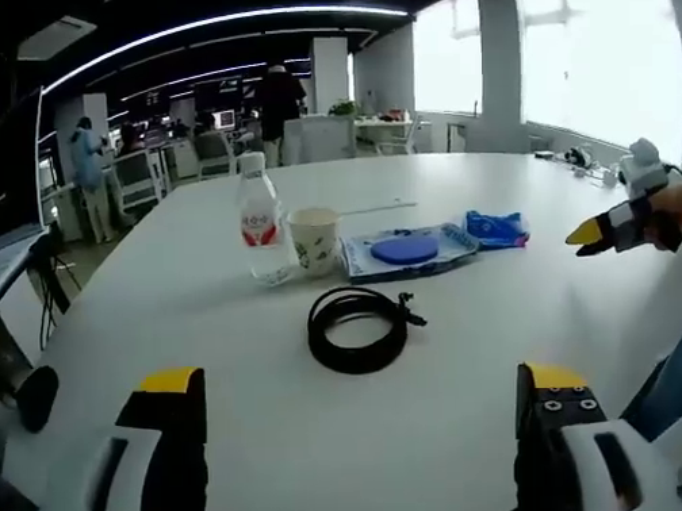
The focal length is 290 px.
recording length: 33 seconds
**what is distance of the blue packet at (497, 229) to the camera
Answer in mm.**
approx. 459 millimetres

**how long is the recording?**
33 seconds

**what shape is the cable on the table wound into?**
it's wound into a round loop, like a ring.

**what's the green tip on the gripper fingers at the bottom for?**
the tips of those gripper fingers are yellow, not green, and the photo doesn't show what they're for.

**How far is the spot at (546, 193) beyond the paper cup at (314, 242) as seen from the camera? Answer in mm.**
approx. 312 millimetres

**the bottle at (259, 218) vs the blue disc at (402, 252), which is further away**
the blue disc

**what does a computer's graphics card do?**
it handles the work of drawing images and video for the screen.

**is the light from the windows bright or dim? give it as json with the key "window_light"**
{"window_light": "bright"}

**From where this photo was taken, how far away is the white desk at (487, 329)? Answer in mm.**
approx. 281 millimetres

